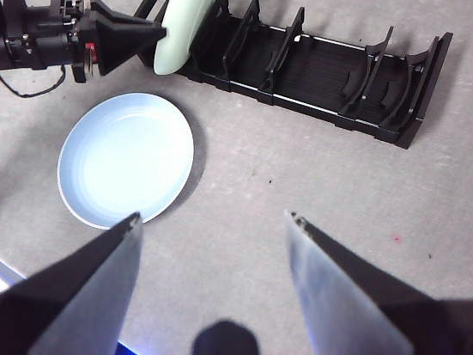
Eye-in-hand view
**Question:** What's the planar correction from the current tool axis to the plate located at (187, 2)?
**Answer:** left: 1 inch and up: 3 inches

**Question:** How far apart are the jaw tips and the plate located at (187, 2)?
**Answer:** 14 inches

